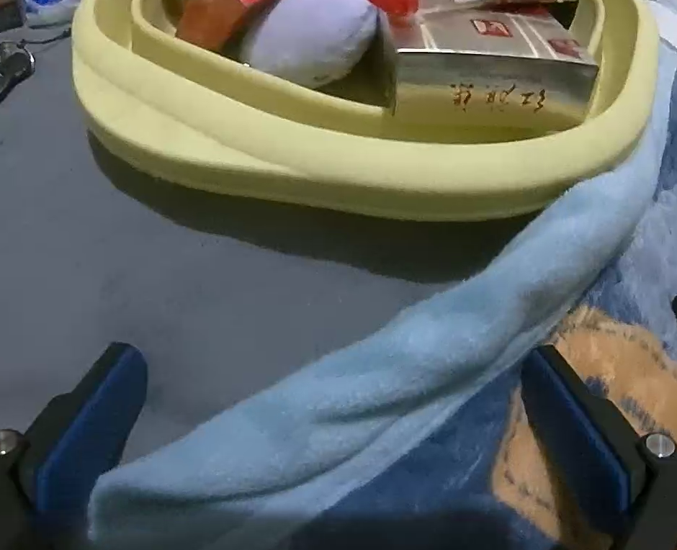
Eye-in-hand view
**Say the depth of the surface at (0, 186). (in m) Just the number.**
0.135

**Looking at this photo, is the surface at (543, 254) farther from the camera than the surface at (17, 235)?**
nope

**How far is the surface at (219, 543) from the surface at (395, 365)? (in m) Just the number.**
0.054

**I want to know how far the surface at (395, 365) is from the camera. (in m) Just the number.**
0.087

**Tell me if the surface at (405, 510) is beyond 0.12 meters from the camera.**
nope

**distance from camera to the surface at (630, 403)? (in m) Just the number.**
0.098

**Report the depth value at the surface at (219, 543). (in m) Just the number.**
0.080

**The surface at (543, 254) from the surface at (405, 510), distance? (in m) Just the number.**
0.064

